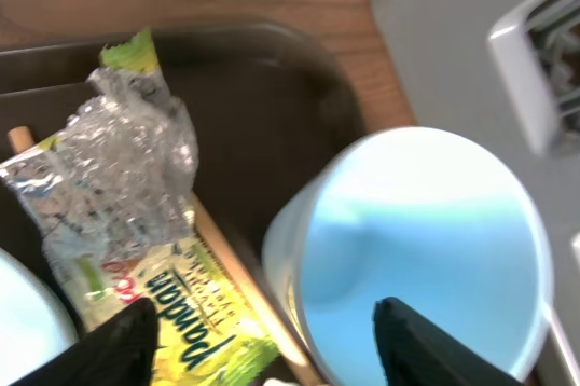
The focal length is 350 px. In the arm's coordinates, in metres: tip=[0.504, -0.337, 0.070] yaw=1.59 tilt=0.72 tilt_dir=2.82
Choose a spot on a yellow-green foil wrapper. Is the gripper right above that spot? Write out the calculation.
Yellow-green foil wrapper: at (126, 214)
Spot straight below the gripper: (226, 297)
Error right in the image ~ -0.042 m
Error up in the image ~ 0.033 m
Image right, in the arm's axes = (cos(yaw), sin(yaw)) = (cos(1.59), sin(1.59)) = (-0.019, 1.000)
Image up, in the arm's axes = (-sin(yaw), cos(yaw)) = (-1.000, -0.019)
Move = error right * image right + error up * image up = -0.042 * (-0.019, 1.000) + 0.033 * (-1.000, -0.019) = (-0.032, -0.043) m
Goal = tip + move = (0.504, -0.337) + (-0.032, -0.043) = (0.472, -0.380) m
Length of the move = sqrt((-0.032)**2 + (-0.043)**2) = 0.054 m
Lined up (within 0.02 m)? 0.054 >= 0.02, so no
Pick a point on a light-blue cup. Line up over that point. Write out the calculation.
Light-blue cup: at (417, 257)
Spot straight below the gripper: (226, 297)
Error right in the image ~ 0.074 m
Error up in the image ~ 0.018 m
Image right, in the arm's axes = (cos(yaw), sin(yaw)) = (cos(1.59), sin(1.59)) = (-0.019, 1.000)
Image up, in the arm's axes = (-sin(yaw), cos(yaw)) = (-1.000, -0.019)
Move = error right * image right + error up * image up = 0.074 * (-0.019, 1.000) + 0.018 * (-1.000, -0.019) = (-0.019, 0.074) m
Goal = tip + move = (0.504, -0.337) + (-0.019, 0.074) = (0.485, -0.263) m
Length of the move = sqrt((-0.019)**2 + 0.074**2) = 0.076 m
Lined up before the move (within 0.02 m)? 0.076 >= 0.02, so no
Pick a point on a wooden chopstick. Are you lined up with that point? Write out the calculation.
Wooden chopstick: at (234, 279)
Spot straight below the gripper: (226, 297)
Error right in the image ~ 0.003 m
Error up in the image ~ 0.007 m
Image right, in the arm's axes = (cos(yaw), sin(yaw)) = (cos(1.59), sin(1.59)) = (-0.019, 1.000)
Image up, in the arm's axes = (-sin(yaw), cos(yaw)) = (-1.000, -0.019)
Move = error right * image right + error up * image up = 0.003 * (-0.019, 1.000) + 0.007 * (-1.000, -0.019) = (-0.007, 0.003) m
Goal = tip + move = (0.504, -0.337) + (-0.007, 0.003) = (0.497, -0.334) m
Length of the move = sqrt((-0.007)**2 + 0.003**2) = 0.008 m
Lined up (within 0.02 m)? 0.008 < 0.02, so yes
